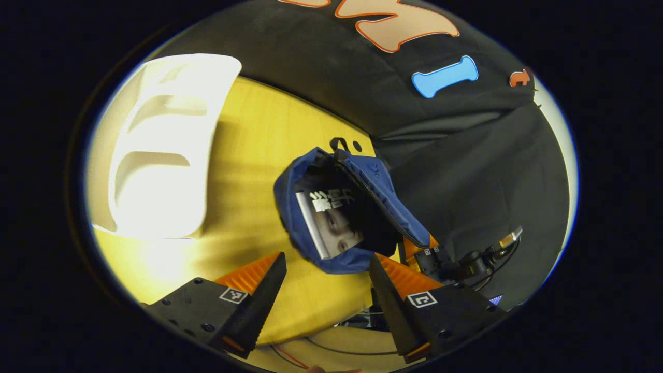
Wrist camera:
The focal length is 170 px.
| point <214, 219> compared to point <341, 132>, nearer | point <214, 219> |
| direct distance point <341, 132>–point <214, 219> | 53.2 cm |
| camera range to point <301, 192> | 31.6 cm |
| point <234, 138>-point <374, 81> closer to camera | point <234, 138> |
